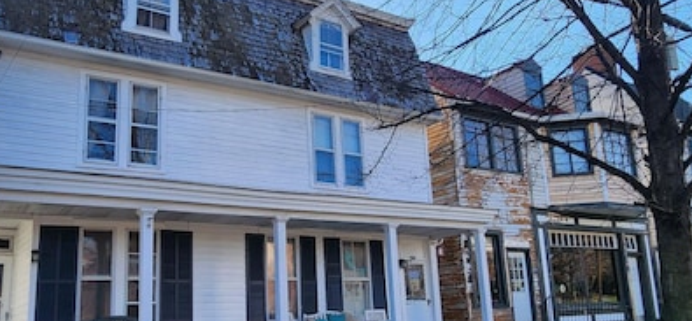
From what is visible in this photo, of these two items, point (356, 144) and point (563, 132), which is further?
point (563, 132)

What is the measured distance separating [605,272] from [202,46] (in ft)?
48.3

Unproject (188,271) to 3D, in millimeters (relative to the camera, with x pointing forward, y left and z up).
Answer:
(11250, 2899, -2027)

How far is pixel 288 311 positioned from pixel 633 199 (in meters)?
13.5

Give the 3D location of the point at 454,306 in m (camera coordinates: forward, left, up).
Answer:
(16.40, -2.83, -3.82)

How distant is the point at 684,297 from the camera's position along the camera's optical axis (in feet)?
18.8

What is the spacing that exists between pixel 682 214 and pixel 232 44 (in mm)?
9006

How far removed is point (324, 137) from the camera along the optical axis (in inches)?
533

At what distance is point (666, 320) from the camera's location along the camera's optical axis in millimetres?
5727

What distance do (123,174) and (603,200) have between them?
14.3 meters

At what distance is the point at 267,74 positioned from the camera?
12593 mm

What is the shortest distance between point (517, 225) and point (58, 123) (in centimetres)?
1271

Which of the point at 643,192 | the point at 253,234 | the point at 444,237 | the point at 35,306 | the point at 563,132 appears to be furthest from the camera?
the point at 563,132

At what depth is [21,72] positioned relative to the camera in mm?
10150

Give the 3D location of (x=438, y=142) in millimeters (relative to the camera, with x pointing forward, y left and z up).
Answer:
(17980, -2622, 486)

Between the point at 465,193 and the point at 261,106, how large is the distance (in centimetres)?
698

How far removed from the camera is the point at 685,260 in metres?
5.82

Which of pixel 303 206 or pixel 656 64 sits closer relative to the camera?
pixel 656 64

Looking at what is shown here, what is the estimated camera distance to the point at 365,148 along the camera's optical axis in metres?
14.0

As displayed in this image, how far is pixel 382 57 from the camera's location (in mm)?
15110

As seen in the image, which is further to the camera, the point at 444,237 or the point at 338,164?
the point at 444,237

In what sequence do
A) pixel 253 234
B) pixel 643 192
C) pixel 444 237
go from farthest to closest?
pixel 444 237, pixel 253 234, pixel 643 192

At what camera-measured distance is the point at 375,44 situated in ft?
50.3
